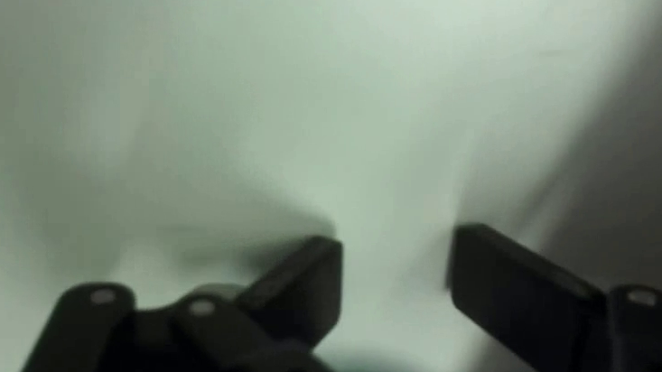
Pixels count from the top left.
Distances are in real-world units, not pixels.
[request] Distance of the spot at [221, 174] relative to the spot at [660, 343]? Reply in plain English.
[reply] 8.8 centimeters or so.
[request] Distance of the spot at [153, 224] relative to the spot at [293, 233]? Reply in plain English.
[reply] Roughly 3.3 centimeters.
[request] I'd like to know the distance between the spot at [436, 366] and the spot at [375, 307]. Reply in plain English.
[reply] Best guess: 3.0 centimeters.
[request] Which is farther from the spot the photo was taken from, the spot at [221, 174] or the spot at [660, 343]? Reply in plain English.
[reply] The spot at [221, 174] sits farther back.
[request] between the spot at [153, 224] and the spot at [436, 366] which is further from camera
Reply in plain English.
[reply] The spot at [436, 366] lies farther out.
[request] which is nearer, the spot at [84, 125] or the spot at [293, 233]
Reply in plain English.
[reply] The spot at [84, 125] is the nearer one.
